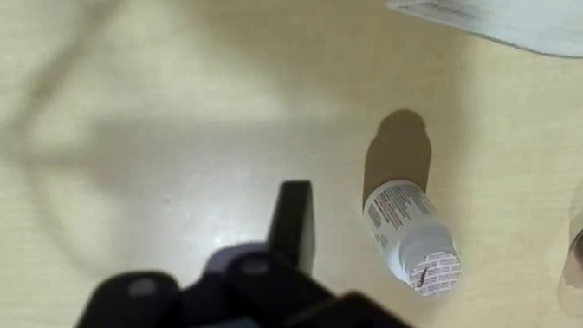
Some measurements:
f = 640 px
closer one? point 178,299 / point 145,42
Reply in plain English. Of point 178,299 and point 145,42, the shallower in depth is point 178,299.
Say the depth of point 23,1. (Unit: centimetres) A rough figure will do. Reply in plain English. The estimated depth of point 23,1 from the camera is 38 centimetres.
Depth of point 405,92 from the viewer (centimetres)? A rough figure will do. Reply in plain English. From the viewpoint of this photo, point 405,92 is 44 centimetres away.
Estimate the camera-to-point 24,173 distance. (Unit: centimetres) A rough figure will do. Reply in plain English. The camera is separated from point 24,173 by 42 centimetres.
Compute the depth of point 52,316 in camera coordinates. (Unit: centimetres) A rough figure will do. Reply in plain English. From the lens, point 52,316 is about 47 centimetres away.
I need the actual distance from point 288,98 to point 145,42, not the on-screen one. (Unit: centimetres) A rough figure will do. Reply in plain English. A straight line from point 288,98 to point 145,42 would be 10 centimetres long.
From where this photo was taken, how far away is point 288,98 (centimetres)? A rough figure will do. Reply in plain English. Along the camera's viewing axis, point 288,98 is 43 centimetres out.
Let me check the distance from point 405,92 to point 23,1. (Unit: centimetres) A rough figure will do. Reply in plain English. The real-world distance between point 405,92 and point 23,1 is approximately 24 centimetres.
